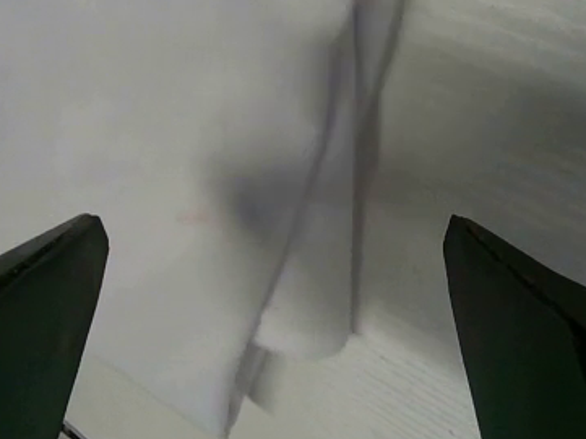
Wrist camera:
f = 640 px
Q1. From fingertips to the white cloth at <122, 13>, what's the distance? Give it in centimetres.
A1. approx. 10.3cm

